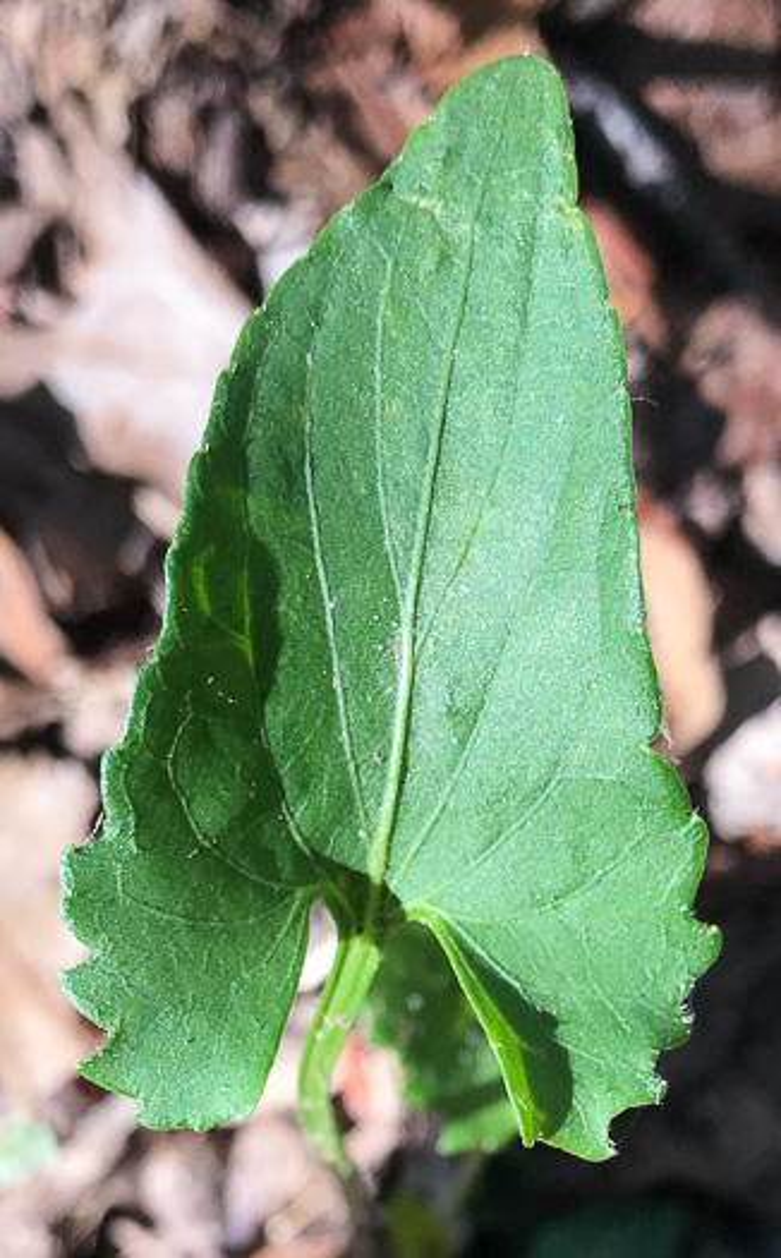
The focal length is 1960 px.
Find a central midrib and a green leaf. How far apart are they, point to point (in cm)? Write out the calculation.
Central midrib: at (408, 614), depth ≈ 10.8 cm
Green leaf: at (410, 662), depth ≈ 10.9 cm
Offset in the image plane ≈ 0.3 cm
Depth offset = 10.9 - 10.8 = 0.1 cm
Total distance = √(offset in the image plane² + depth offset²) = √(0.3² + 0.1²) = 0.3 cm
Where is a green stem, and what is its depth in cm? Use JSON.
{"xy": [331, 1045], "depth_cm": 12.1}
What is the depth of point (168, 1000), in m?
0.108
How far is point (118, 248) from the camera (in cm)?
16.6
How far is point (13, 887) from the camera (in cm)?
15.5
